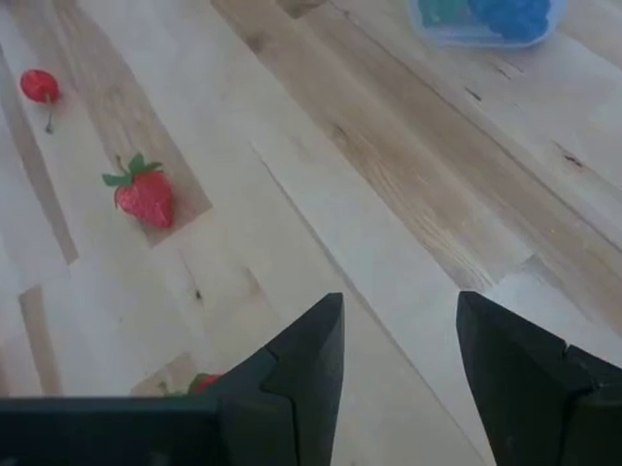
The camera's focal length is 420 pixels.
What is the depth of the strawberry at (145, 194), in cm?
24.6
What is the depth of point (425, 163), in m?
0.261
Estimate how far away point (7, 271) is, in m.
0.275
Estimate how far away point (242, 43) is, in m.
0.337
